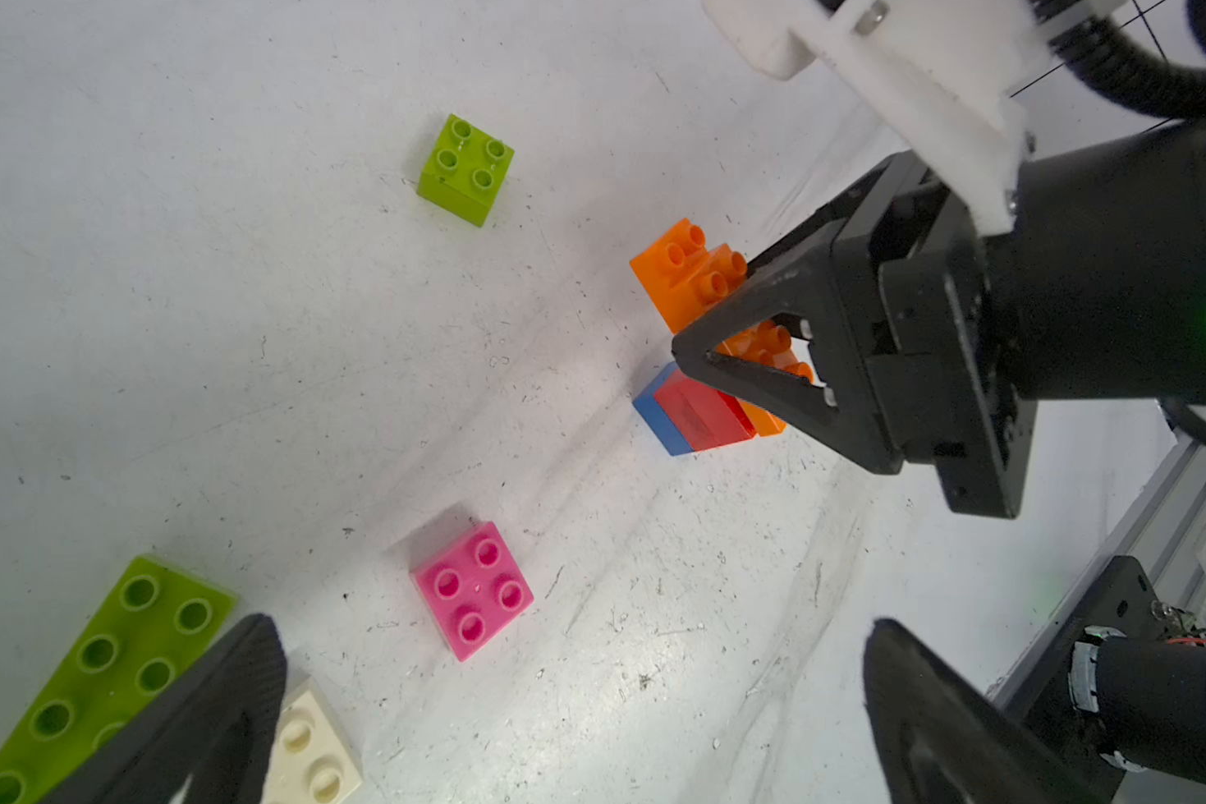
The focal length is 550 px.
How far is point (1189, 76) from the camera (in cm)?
11.2
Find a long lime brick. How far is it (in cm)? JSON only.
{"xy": [104, 680], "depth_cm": 15.4}
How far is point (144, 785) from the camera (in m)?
0.066
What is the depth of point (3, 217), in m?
0.179
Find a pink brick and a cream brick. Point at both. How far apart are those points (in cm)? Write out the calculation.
Pink brick: pixel (474, 585), depth ≈ 19.1 cm
Cream brick: pixel (309, 758), depth ≈ 16.1 cm
Difference in the image plane ≈ 5.5 cm
Depth difference = 19.1 − 16.1 = 3.0 cm
Distance = √(difference in the image plane² + depth difference²) = √(5.5² + 3.0²) = 6.3 cm
